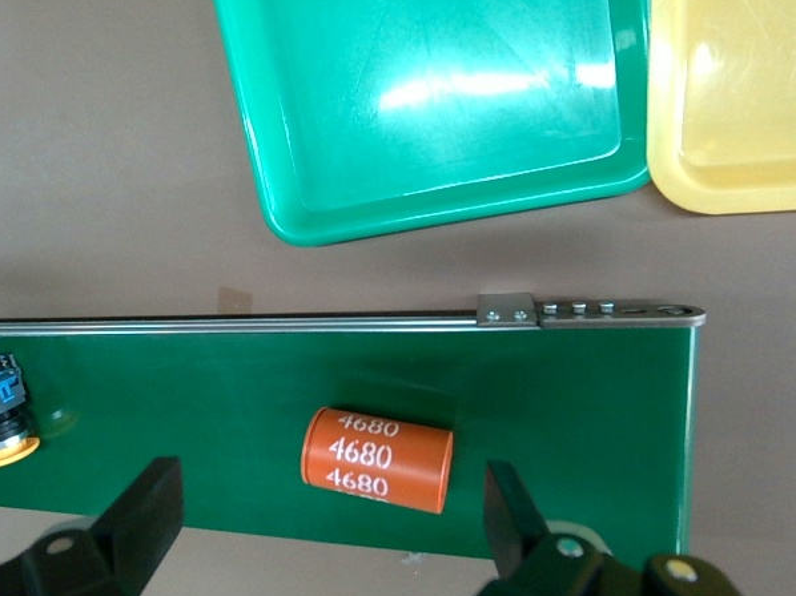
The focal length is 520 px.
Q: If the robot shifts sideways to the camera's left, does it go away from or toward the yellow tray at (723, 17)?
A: away from
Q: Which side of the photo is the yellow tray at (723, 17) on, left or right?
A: right
